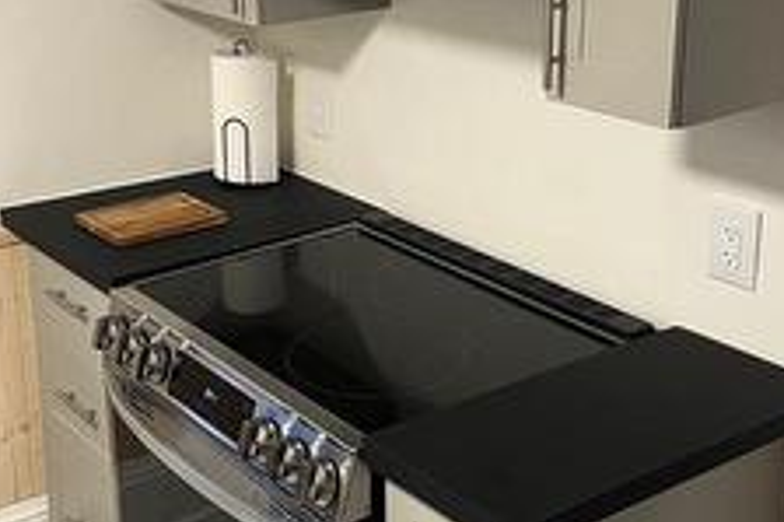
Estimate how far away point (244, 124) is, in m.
2.889
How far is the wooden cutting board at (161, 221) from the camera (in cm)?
270.9
